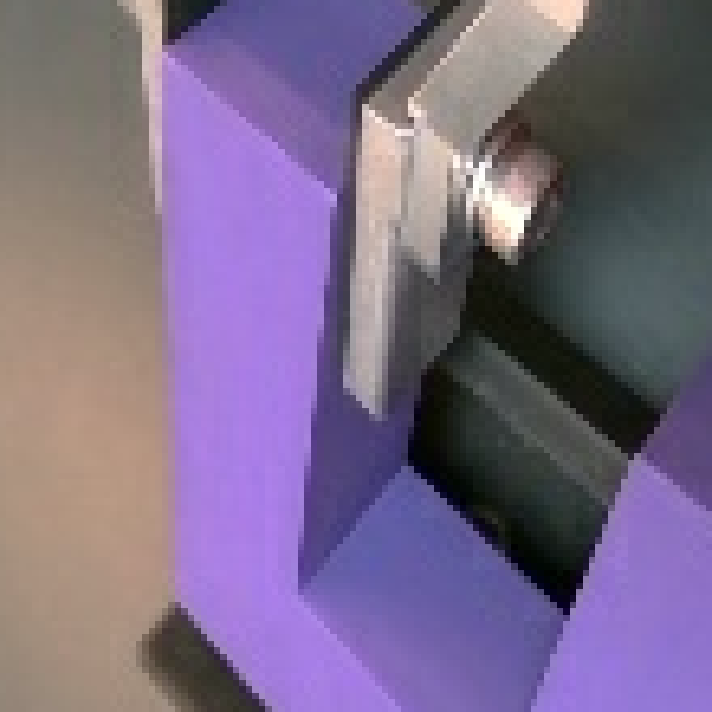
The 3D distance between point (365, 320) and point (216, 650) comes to 97 mm.
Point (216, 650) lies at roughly 211 mm from the camera.
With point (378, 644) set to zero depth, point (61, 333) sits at 100 mm.
